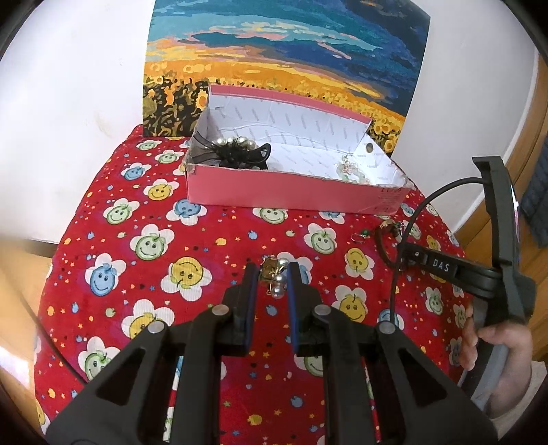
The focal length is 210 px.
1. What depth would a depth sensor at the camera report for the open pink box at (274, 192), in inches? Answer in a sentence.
The depth of the open pink box at (274, 192) is 8.0 inches.
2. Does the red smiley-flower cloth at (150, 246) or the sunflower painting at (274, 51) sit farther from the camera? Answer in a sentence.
In terms of distance to the camera, between the red smiley-flower cloth at (150, 246) and the sunflower painting at (274, 51) the larger belongs to the sunflower painting.
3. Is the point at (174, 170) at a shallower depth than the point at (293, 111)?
Yes.
